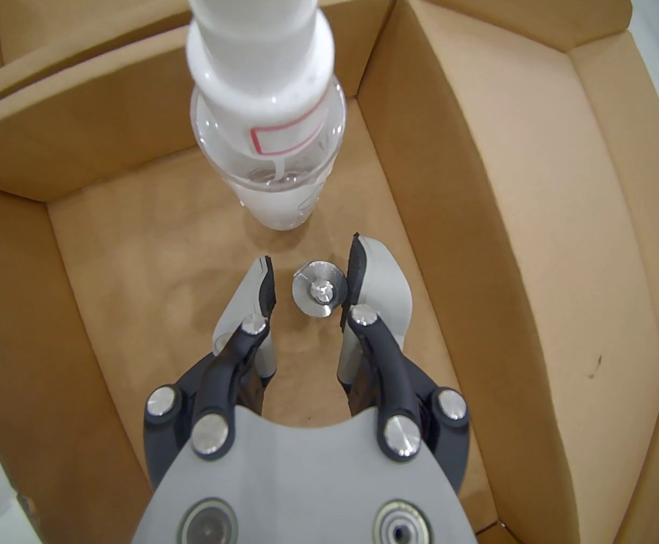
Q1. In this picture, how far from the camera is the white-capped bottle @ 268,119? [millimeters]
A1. Roughly 45mm.

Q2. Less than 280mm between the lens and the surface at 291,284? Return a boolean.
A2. True

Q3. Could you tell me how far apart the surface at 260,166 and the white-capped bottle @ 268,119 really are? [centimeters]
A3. Roughly 1.8cm.

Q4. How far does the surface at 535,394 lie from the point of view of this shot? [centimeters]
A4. Roughly 11.6cm.

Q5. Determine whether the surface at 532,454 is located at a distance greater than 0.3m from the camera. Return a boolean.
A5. False

